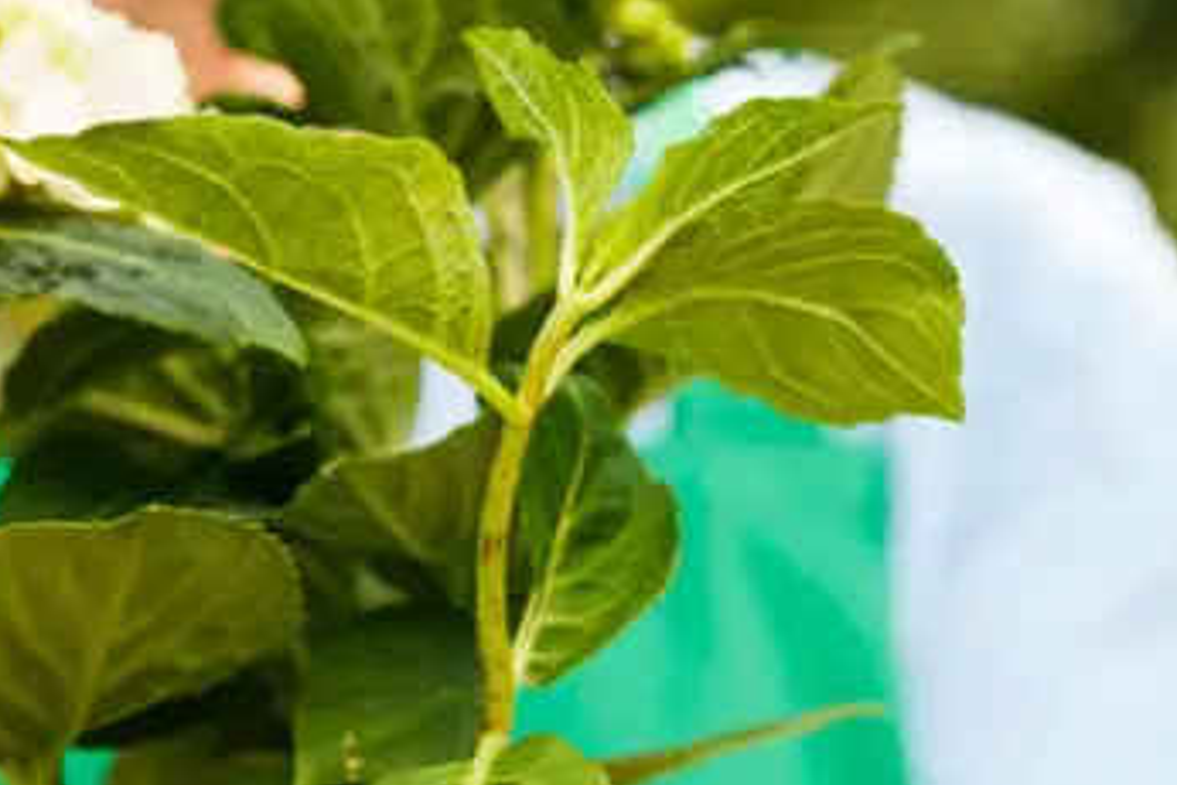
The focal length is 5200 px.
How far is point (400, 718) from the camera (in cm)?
91.5
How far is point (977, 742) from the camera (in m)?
1.22
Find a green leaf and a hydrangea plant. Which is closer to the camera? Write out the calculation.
Green leaf: at (305, 216), depth: about 85.9 cm
Hydrangea plant: at (148, 383), depth: about 96.3 cm
Comparison: 85.9 < 96.3
Closer to the camera: green leaf
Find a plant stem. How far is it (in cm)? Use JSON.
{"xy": [506, 527], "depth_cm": 89.4}
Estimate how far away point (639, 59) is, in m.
0.99
